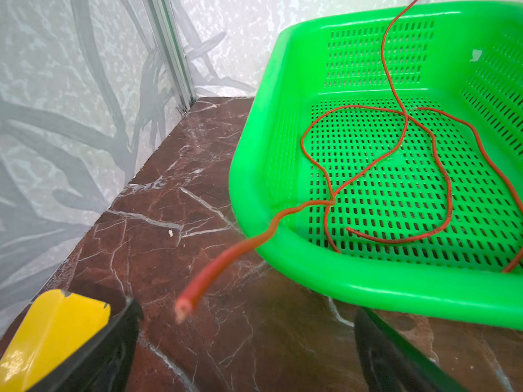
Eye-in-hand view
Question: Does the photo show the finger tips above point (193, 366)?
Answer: Yes

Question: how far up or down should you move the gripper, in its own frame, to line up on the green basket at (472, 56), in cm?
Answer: Up 11.0 cm

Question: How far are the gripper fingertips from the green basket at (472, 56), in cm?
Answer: About 39.7 cm

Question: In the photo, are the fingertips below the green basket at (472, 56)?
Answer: Yes

